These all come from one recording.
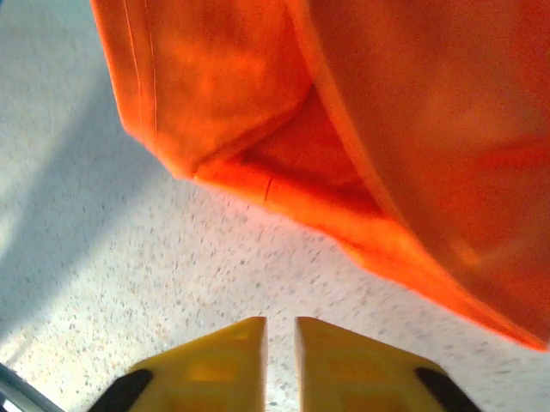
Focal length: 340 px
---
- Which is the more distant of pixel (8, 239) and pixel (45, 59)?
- pixel (45, 59)
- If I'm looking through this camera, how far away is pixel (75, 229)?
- 363 mm
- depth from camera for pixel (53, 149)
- 407 mm
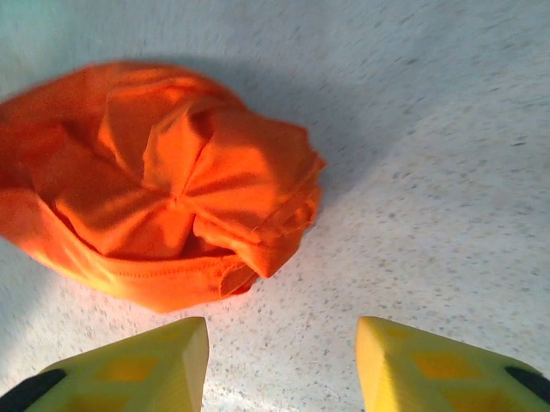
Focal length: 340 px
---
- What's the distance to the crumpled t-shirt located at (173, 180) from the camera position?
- 215 mm
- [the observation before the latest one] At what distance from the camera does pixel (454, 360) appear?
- 218 mm
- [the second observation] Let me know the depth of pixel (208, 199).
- 205 mm
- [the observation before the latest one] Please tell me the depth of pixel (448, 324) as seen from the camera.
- 224 mm
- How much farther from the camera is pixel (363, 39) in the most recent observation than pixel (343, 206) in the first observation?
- 40 mm
